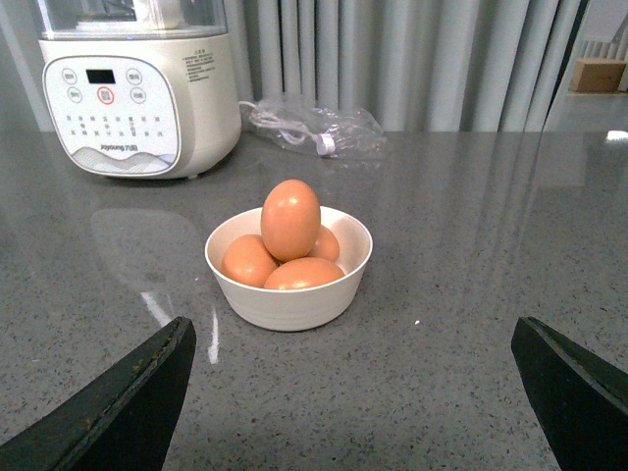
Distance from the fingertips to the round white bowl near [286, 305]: fourteen centimetres.
